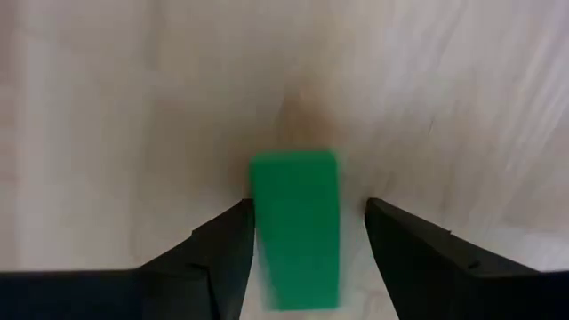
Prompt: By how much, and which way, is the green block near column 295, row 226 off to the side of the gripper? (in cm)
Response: 0.7 to the left

